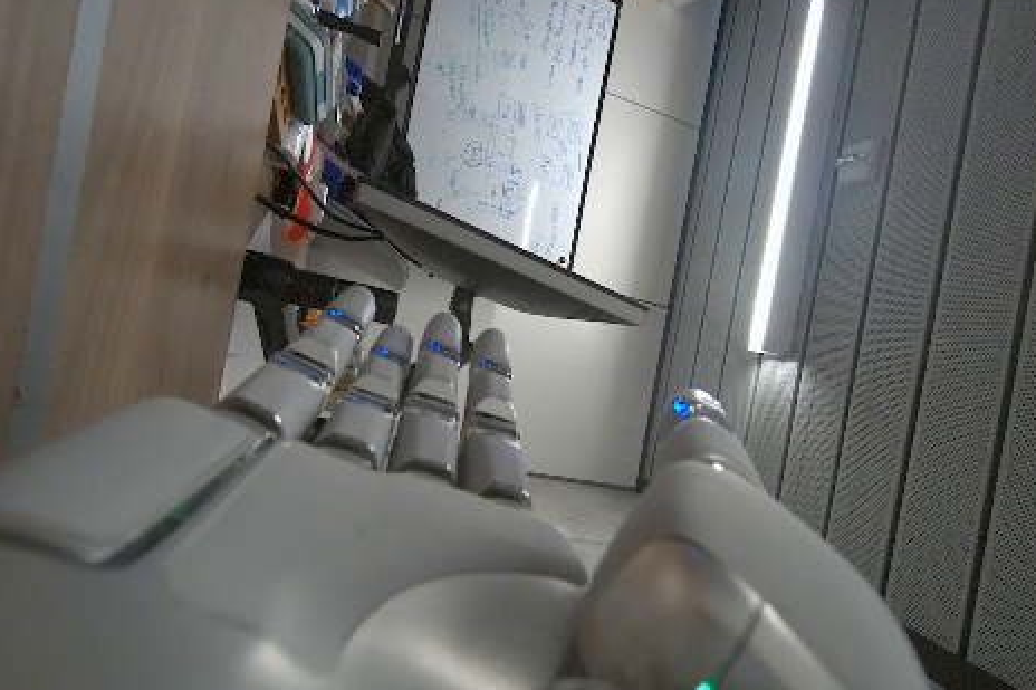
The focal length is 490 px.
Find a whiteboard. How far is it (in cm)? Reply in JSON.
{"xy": [519, 39], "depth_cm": 200.4}
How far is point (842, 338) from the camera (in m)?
1.598
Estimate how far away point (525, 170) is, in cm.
205.3
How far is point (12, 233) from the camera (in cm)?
17.0
